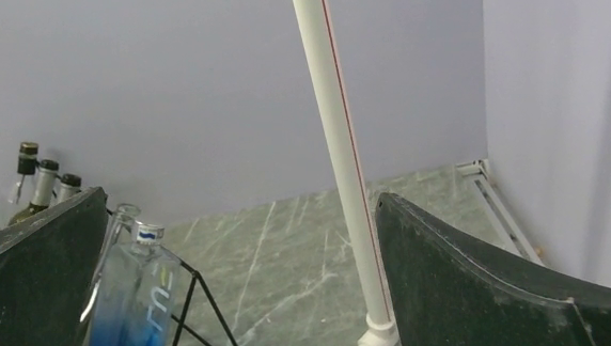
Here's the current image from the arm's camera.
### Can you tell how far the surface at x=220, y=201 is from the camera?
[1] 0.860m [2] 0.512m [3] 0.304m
1

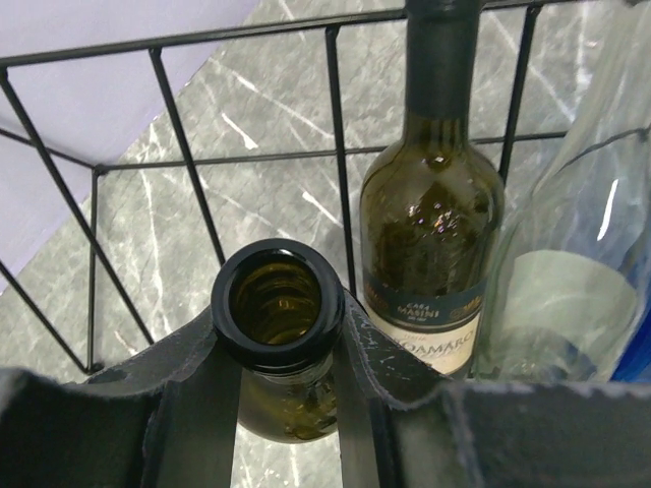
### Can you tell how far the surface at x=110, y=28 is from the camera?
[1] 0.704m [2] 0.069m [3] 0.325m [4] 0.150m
3

